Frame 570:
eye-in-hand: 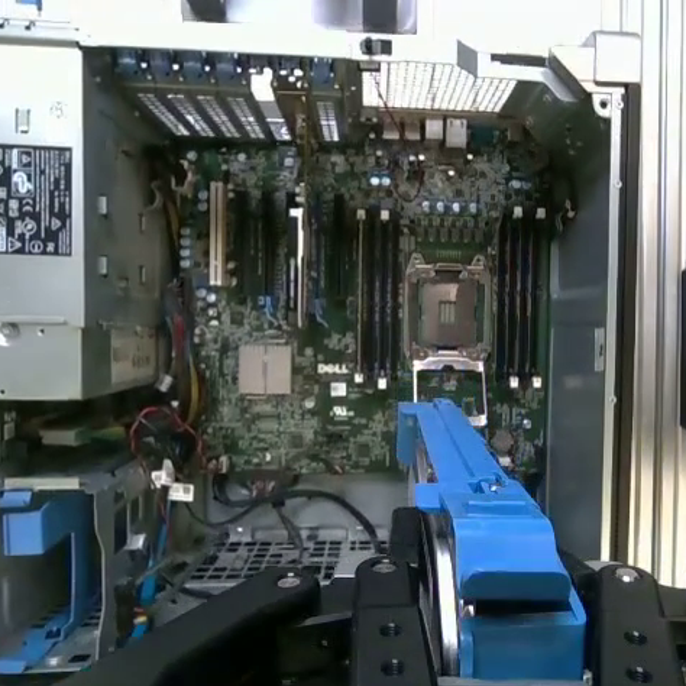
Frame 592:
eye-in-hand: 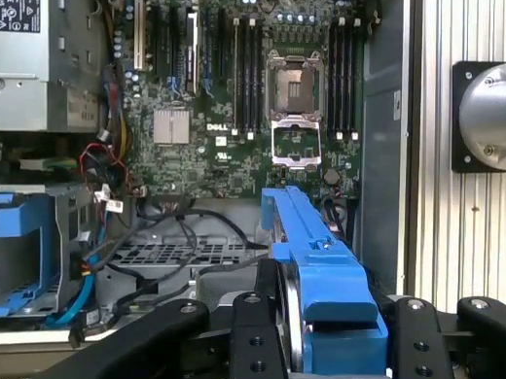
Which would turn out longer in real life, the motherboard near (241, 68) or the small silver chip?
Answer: The motherboard
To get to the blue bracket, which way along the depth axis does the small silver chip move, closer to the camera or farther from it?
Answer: Closer
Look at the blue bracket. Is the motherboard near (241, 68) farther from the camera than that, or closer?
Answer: Farther
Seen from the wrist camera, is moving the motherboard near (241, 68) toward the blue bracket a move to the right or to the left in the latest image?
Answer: Right
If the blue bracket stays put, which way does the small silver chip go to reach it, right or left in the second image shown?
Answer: Right
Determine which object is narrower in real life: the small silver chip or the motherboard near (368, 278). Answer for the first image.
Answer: The small silver chip
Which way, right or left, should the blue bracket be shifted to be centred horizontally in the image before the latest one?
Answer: Left
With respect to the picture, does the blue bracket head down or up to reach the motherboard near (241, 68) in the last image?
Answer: Up
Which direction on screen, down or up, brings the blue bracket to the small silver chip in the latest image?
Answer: Up
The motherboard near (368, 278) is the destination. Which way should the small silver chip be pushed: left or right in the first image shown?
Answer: Right
